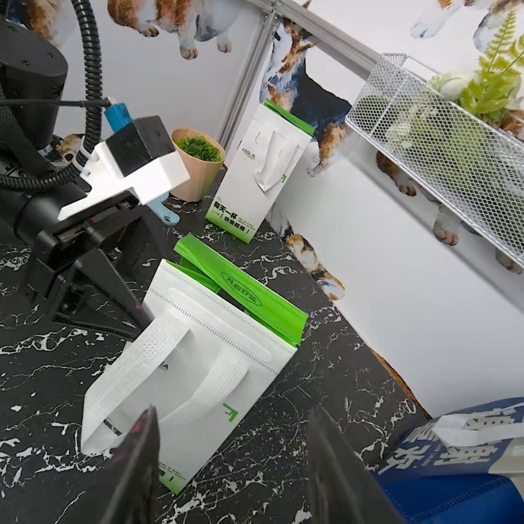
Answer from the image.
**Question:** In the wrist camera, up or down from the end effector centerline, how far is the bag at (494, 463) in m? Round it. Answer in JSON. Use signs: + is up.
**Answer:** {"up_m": -0.26}

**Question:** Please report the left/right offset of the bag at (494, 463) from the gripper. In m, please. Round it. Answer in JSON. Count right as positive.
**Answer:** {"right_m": 0.27}

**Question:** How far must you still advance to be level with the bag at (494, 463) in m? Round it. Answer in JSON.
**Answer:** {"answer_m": 0.14}

